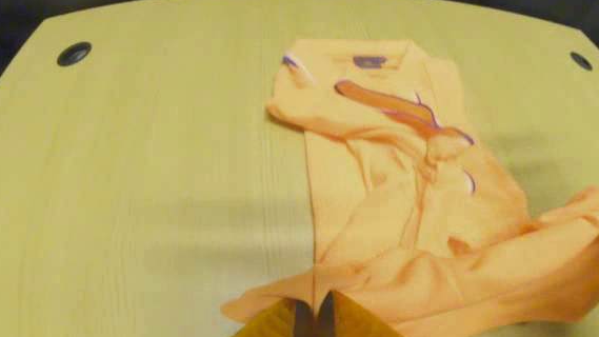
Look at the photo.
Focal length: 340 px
Query: Where along the depth axis is the surface at (212, 106), counting from the camera? No need to be exact.
Result: 34 cm.
Query: Quick check: how far is the surface at (198, 308) from the surface at (138, 296)? No need to be exact.
Result: Straight line: 5 cm.
Query: The surface at (452, 16) or the surface at (198, 308), farther from camera?
Result: Probably the surface at (452, 16).
Query: Quick one: the surface at (247, 172) or the surface at (172, 334), which is farther out from the camera?
Result: The farther one is the surface at (247, 172).
